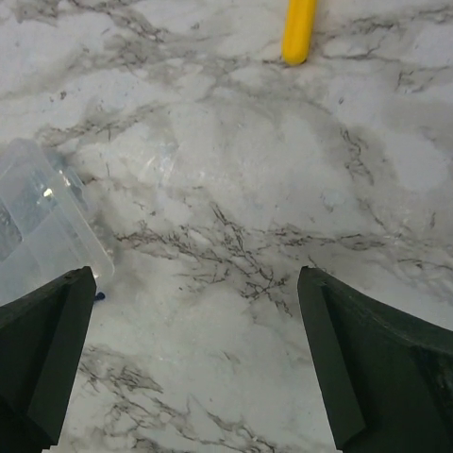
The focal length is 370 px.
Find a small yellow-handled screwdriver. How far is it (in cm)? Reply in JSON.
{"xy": [298, 37], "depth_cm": 24.0}
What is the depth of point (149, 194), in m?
0.295
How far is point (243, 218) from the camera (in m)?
0.269
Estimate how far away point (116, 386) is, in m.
0.310
